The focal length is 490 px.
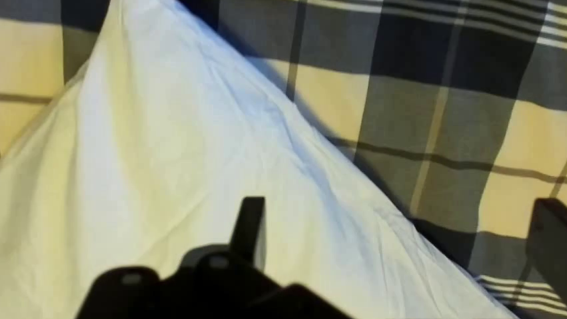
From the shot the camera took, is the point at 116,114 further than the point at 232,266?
Yes

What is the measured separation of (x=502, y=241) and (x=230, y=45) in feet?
1.21

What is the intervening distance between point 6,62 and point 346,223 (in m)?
0.38

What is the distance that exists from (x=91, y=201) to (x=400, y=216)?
312 millimetres

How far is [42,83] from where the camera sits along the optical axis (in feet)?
1.68

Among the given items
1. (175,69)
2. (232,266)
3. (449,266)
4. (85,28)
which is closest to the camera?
(232,266)

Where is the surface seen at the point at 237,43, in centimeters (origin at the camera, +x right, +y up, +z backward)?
(-4.5, 11.4, -48.3)

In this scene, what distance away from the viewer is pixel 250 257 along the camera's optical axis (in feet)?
0.41

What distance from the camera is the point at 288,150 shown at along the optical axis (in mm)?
478

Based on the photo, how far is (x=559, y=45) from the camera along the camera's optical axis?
1.514ft

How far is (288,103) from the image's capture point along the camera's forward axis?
0.48 meters

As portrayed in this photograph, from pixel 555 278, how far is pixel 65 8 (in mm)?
485

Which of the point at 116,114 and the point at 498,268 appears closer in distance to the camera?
the point at 116,114

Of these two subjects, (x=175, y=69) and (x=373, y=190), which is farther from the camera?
(x=373, y=190)

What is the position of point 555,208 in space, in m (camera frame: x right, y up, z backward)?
(0.082, -0.015, -0.144)

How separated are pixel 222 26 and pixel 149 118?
0.373 feet

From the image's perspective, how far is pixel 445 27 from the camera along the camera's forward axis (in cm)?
46.4

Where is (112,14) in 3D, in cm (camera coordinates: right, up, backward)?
(-15.3, 13.0, -44.7)

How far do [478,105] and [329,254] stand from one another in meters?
0.21

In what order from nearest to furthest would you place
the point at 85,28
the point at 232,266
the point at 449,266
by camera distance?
the point at 232,266 → the point at 85,28 → the point at 449,266

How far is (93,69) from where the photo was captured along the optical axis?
0.46 metres

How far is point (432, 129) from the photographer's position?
50.2cm

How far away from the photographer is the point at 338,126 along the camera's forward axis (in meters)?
0.51
